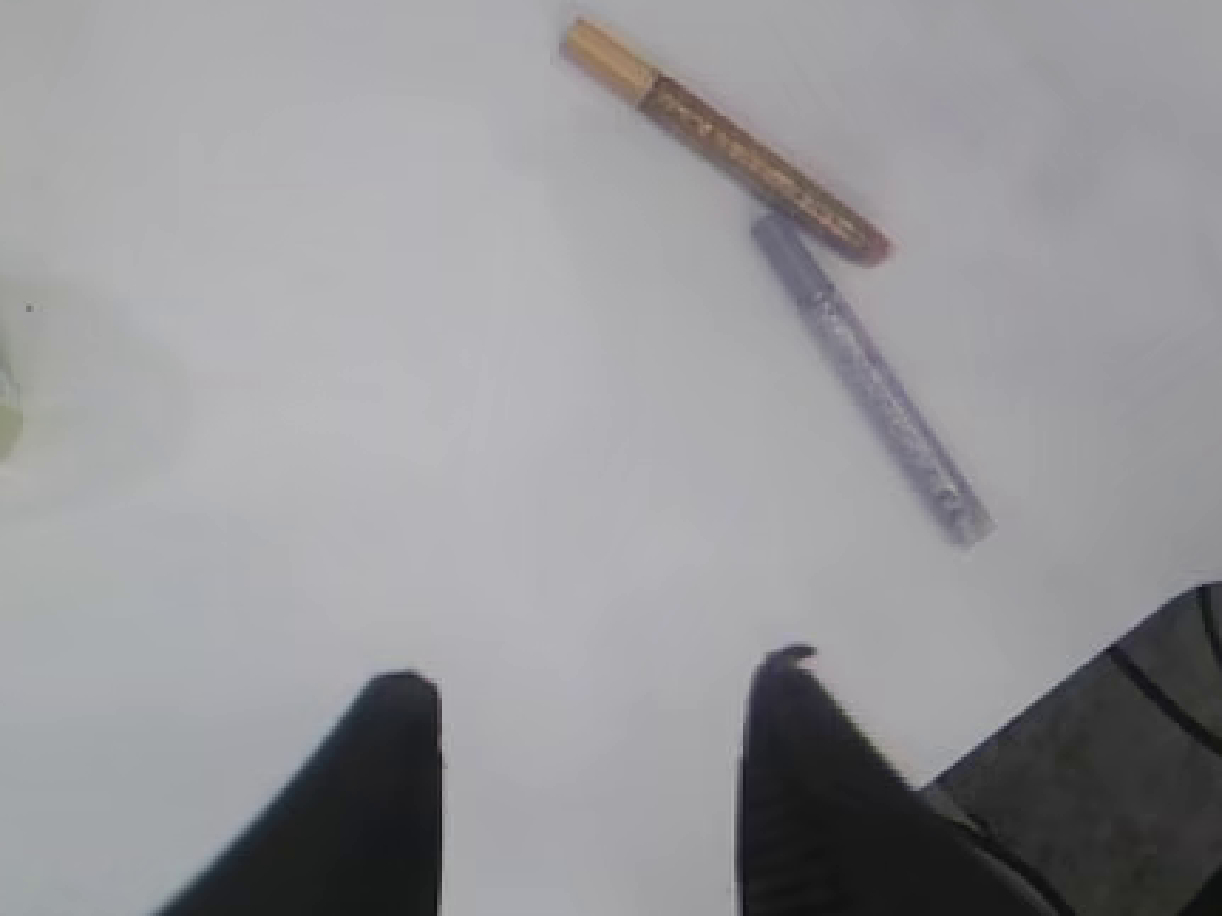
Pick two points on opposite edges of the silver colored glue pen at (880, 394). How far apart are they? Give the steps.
Real span ≈ 13.0 cm
Edge pixels: (762, 218), (979, 541)
Apparent span = sqrt((979 - 762)^2 + (541 - 218)^2) = 389 px
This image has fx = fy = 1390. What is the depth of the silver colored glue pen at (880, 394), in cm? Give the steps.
Depth = focal length * real span / apparent span = 1390 * 13.0 / 389 = 46.5 cm
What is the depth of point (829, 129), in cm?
47.7
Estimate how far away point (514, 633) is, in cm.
43.5
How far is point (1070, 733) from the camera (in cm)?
129.7
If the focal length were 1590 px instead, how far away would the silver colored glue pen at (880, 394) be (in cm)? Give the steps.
Depth = focal length * real span / apparent span = 1590 * 13.0 / 389 = 53.1 cm
